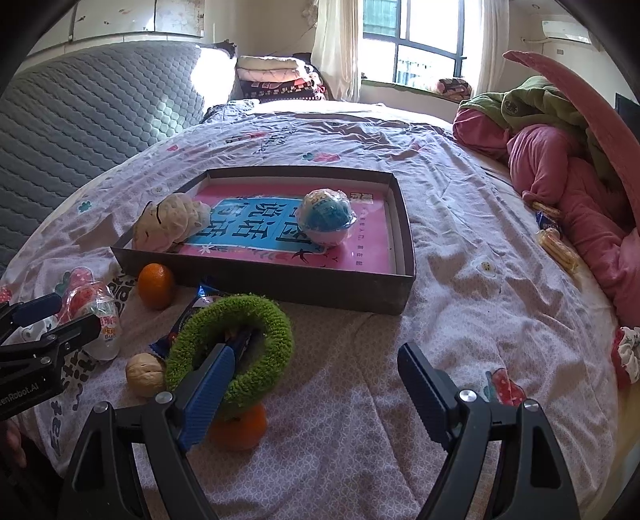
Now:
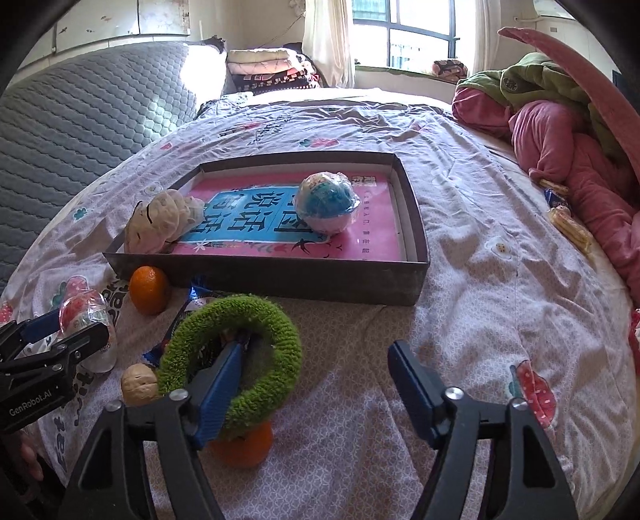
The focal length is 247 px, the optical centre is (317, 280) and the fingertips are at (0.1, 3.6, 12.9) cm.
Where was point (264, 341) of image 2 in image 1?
[259, 334]
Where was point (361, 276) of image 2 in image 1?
[353, 285]
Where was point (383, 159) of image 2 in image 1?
[381, 178]
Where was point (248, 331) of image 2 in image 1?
[249, 326]
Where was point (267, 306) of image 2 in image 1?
[264, 303]
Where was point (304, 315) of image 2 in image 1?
[300, 318]
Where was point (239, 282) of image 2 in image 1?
[242, 284]
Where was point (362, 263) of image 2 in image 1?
[354, 273]
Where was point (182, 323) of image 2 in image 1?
[190, 318]
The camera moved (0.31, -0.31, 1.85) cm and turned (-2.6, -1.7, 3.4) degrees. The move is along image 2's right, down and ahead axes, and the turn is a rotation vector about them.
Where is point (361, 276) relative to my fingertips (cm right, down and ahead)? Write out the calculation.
In image 1: (353, 285)
Lens distortion: small
Without the rotation = (353, 285) rotated by (2.6, 1.7, -3.4) degrees = (360, 271)
Shift in y = 271 − 276 = -5 px, too small to triangulate
Depth by eye ≈ 14.7 cm
Right of the camera = (x − centre x) × depth ÷ focal length = (361 − 317) × 14.7 ÷ 247 = 2.6 cm
Down from the camera = (y − centre y) × depth ÷ focal length = (276 − 280) × 14.7 ÷ 247 = -0.2 cm
Offset = (right, down, depth) − fingertips = (2.6, -0.2, 14.7) − (0.1, 3.6, 12.9) = (2.5, -3.8, 1.8) cm
Between the fingers? no
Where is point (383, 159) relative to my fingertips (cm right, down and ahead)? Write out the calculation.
In image 1: (381, 178)
Lens distortion: too large to triangulate
Depth by eye ≈ 29.0 cm
Right of the camera ≈ 8.7 cm
Down from the camera ≈ -15.9 cm
Offset = (right, down, depth) − fingertips = (8.7, -15.9, 29.0) − (0.1, 3.6, 12.9) = (8.6, -19.5, 16.1) cm
Between the fingers? no
